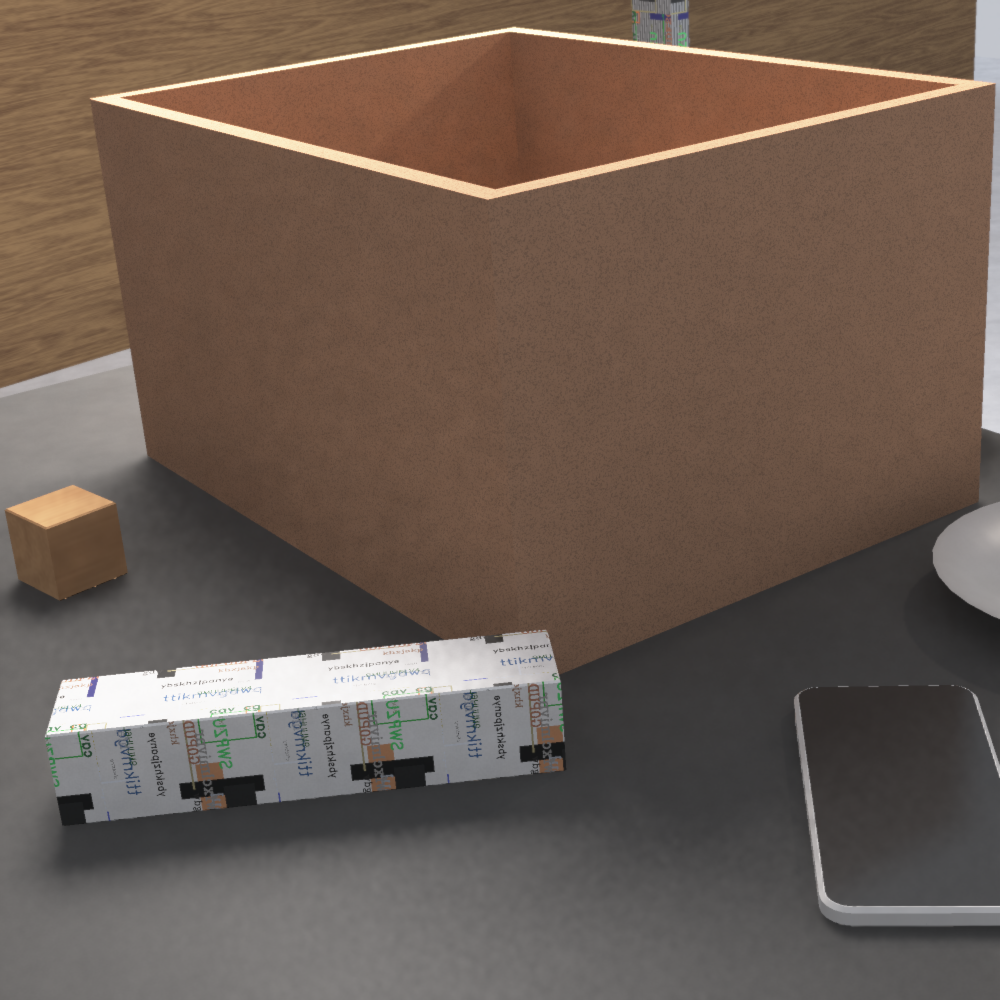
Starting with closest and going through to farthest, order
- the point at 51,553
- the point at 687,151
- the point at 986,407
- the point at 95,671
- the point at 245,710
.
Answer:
the point at 245,710, the point at 687,151, the point at 95,671, the point at 51,553, the point at 986,407

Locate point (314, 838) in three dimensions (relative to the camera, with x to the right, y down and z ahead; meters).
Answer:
(-0.072, 0.131, 0.663)

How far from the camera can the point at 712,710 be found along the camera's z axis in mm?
732

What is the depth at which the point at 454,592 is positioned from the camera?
0.788 m

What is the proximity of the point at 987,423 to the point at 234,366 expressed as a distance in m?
2.189

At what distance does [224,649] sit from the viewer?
2.678 ft

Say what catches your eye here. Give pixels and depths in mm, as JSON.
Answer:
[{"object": "phone", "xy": [901, 805], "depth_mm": 641}, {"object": "box", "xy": [305, 727], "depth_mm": 676}]

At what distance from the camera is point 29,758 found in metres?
0.735

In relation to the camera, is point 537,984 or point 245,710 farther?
point 245,710

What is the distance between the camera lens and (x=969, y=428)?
0.891m

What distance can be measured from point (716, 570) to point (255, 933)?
30.1 centimetres

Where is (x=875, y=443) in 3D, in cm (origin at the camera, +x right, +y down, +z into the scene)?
(18.7, -2.8, 85.1)

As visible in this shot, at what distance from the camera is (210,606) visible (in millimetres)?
861

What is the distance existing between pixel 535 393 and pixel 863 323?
7.67 inches

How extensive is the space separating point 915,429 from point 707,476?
0.140 m

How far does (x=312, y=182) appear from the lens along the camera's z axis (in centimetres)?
79.0

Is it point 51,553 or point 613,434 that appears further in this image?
point 51,553

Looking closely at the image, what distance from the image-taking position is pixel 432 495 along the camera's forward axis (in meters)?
0.780
